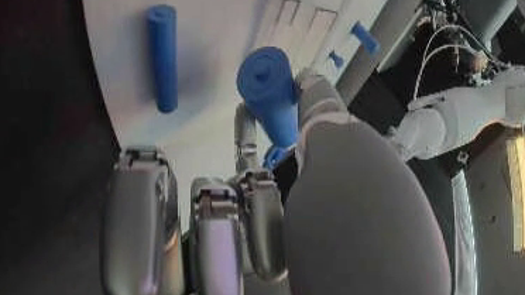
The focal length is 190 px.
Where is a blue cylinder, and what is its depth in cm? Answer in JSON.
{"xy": [160, 19], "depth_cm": 6.5}
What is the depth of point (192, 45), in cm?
10.4
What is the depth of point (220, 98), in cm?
16.0
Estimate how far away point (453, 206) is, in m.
2.14
